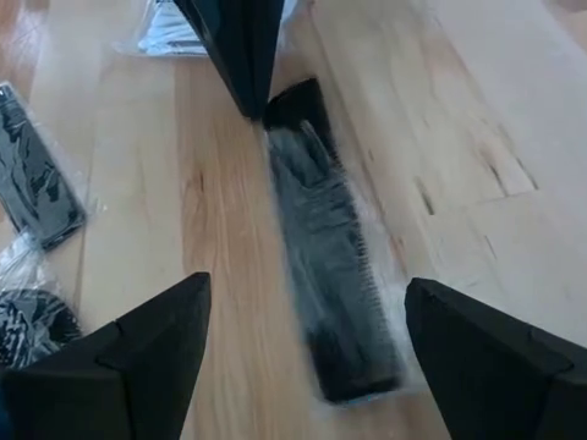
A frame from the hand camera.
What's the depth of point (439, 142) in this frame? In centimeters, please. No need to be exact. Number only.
16

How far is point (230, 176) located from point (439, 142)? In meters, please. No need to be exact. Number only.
0.08

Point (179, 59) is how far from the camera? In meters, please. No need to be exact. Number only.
0.21

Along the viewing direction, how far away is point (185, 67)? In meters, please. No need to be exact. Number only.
0.21

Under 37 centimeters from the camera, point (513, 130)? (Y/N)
Y

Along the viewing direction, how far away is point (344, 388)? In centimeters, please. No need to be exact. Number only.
12

